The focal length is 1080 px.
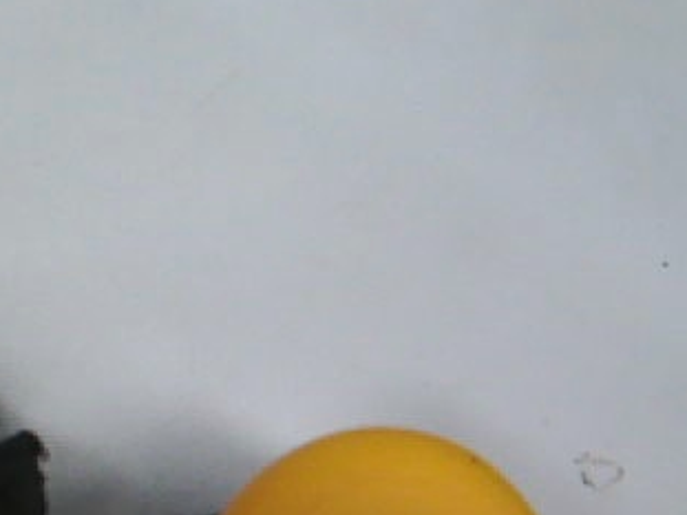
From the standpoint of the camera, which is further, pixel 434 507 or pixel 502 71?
pixel 502 71

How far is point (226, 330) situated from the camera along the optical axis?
0.600ft

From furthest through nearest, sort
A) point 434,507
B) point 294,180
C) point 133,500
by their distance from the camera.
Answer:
point 294,180 → point 133,500 → point 434,507

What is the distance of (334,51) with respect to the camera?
0.662 ft

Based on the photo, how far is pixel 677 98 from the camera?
0.720ft

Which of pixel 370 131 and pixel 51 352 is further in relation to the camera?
pixel 370 131

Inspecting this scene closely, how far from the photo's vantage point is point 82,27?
0.190 m

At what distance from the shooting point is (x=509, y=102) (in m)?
0.209

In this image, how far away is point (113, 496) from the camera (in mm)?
172

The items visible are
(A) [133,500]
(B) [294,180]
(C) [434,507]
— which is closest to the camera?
(C) [434,507]

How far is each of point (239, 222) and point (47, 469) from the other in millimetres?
51

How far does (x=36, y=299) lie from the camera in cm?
17.6

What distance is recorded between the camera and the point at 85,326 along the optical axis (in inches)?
6.98

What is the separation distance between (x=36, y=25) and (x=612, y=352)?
118 mm

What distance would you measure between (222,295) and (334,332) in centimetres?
2.0

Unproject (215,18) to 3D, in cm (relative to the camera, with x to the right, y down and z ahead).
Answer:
(-2.3, -4.3, 19.7)

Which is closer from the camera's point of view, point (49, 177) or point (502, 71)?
point (49, 177)

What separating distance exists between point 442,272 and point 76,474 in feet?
0.234

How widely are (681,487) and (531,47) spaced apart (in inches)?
3.51

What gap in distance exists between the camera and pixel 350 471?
0.106 metres

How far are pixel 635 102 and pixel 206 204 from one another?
0.090 m

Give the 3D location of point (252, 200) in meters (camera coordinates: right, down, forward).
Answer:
(-0.016, -0.010, 0.190)

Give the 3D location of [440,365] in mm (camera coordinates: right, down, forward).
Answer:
(17, 19, 191)
